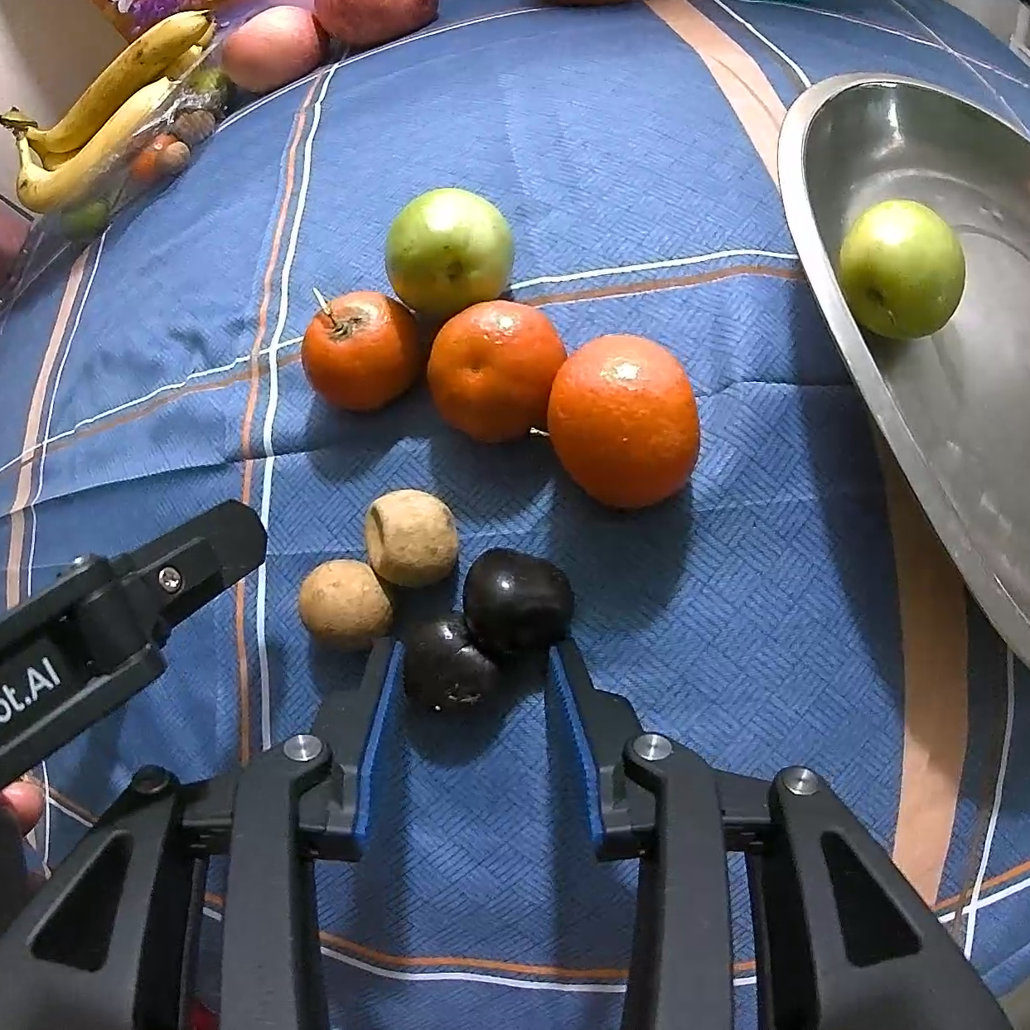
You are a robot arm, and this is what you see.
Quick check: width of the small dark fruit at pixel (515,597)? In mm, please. 26
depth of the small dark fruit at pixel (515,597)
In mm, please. 114
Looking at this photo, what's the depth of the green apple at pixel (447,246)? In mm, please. 116
